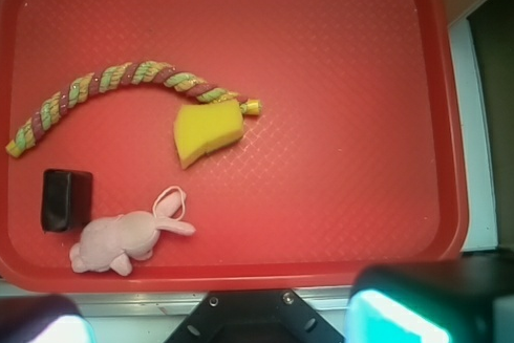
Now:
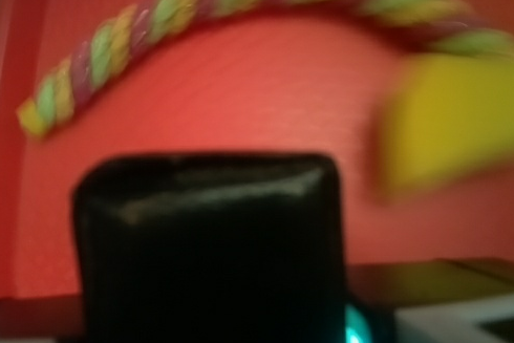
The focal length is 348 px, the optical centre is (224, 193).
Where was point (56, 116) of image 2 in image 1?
[25, 147]
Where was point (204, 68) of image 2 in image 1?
[96, 117]
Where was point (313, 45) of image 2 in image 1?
[145, 102]
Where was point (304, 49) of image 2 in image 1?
[142, 104]
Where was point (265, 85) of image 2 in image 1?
[126, 122]
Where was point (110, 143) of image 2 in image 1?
[54, 157]
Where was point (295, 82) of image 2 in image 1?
[139, 120]
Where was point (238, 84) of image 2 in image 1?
[113, 123]
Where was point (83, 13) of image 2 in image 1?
[31, 92]
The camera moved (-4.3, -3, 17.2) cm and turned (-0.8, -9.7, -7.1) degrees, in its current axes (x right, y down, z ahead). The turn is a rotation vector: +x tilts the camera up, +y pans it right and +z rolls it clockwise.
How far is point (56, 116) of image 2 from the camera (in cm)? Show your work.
Same point in image 1: (25, 147)
Lens distortion: too large to triangulate
Depth ~ 14.2 cm
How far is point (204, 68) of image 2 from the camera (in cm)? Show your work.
Same point in image 1: (96, 117)
Lens distortion: small
With the camera's turn undone = (96, 117) rotated by (0.8, 9.7, 7.1) degrees = (169, 104)
Parallax in y = 104 - 68 = 36 px
Pixels from centre = 104 - 193 = -89 px
Depth = (focal length * move down - pixels from centre * move ahead) / parallax = (348 * (-3) - (-89) * 17.2) / 36 = (-1044 - (-1530.8)) / 36 = 486.8 / 36 = 13.5 cm
